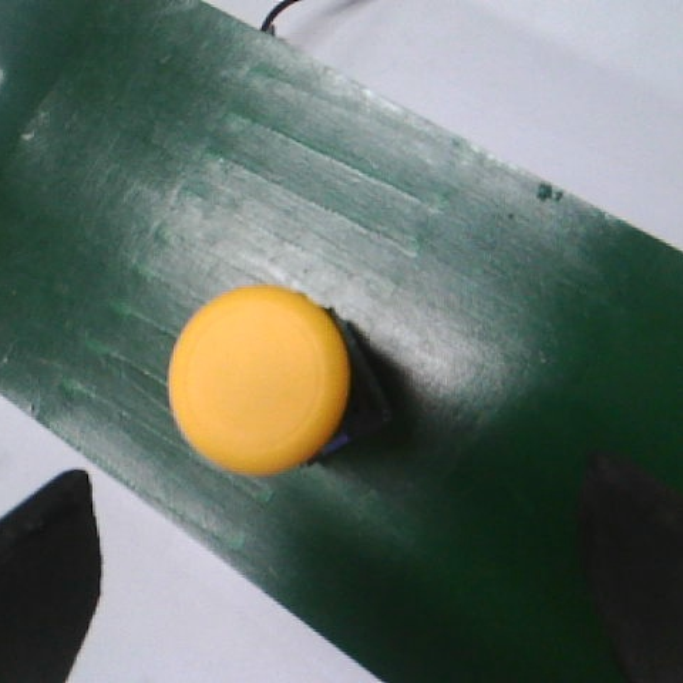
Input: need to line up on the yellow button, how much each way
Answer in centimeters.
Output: left: 1.8 centimetres / up: 1.4 centimetres
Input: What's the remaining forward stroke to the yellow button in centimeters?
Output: 2.8 centimetres
